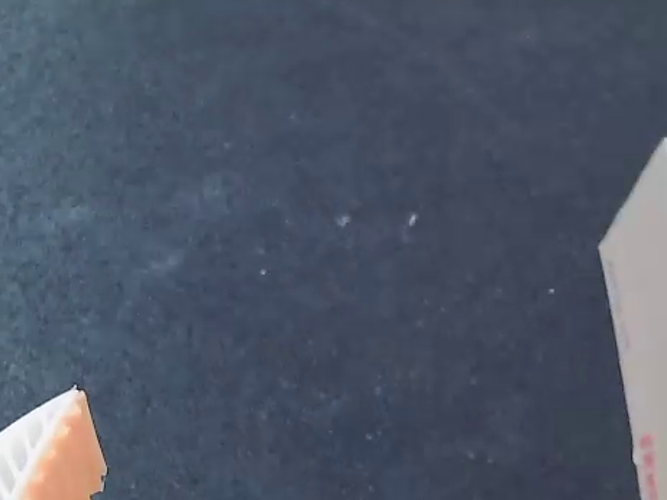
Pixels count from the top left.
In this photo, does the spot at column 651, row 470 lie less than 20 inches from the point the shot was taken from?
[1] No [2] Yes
2
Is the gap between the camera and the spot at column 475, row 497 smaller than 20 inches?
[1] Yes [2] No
1
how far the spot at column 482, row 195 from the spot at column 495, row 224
0.5 inches.
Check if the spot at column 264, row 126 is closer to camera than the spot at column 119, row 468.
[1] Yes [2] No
2
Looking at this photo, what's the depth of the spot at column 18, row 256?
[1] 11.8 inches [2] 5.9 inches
1
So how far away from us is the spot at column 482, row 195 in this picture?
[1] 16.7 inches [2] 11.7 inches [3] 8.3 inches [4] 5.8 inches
2
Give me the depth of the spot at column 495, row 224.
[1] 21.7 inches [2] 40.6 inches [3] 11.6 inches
3
